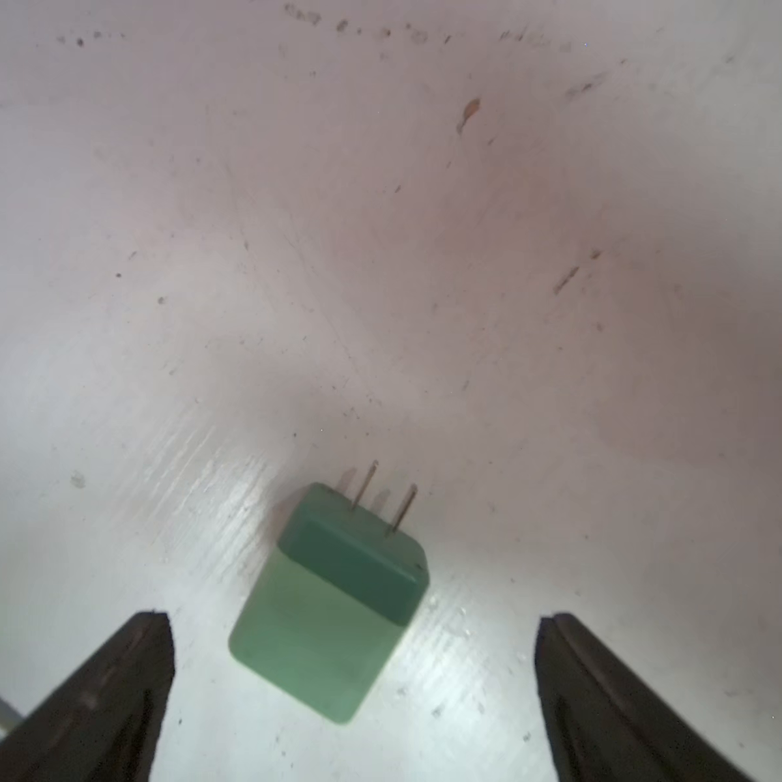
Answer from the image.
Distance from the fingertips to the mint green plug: 0.021 m.
